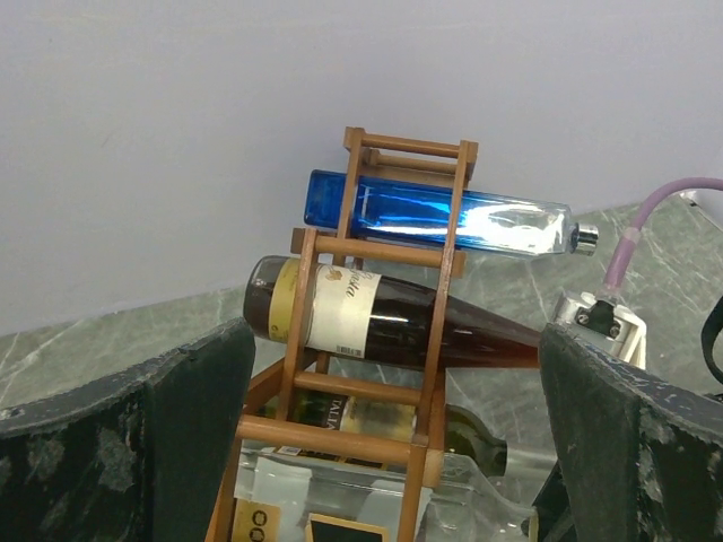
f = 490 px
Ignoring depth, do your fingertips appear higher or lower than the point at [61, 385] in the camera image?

higher

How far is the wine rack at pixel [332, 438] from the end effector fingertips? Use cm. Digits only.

13.7

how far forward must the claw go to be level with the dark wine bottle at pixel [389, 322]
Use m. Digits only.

0.134

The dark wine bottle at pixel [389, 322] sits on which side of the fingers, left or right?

left

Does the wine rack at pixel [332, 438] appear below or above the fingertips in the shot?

below

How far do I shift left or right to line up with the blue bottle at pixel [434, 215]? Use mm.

right: 24

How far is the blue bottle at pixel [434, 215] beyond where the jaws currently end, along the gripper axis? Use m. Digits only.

0.286

